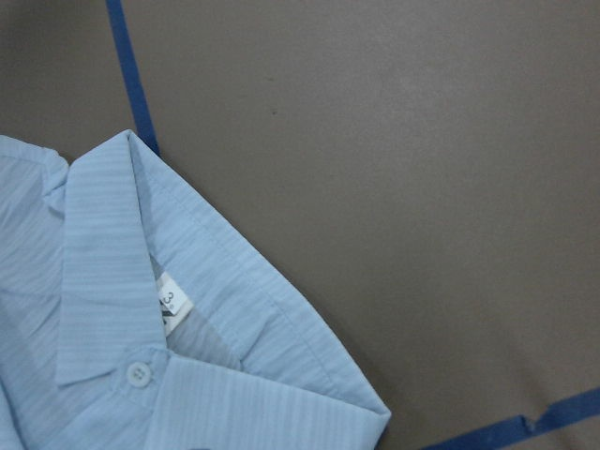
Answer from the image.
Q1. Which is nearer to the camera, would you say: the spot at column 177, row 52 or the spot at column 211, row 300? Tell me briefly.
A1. The spot at column 211, row 300.

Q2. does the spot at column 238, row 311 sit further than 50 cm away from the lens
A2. No.

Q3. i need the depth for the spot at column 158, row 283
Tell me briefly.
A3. Approximately 23 cm.

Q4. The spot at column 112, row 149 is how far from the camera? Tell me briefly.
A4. Roughly 25 cm from the viewpoint.

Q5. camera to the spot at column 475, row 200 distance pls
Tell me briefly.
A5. Looks like 21 cm.

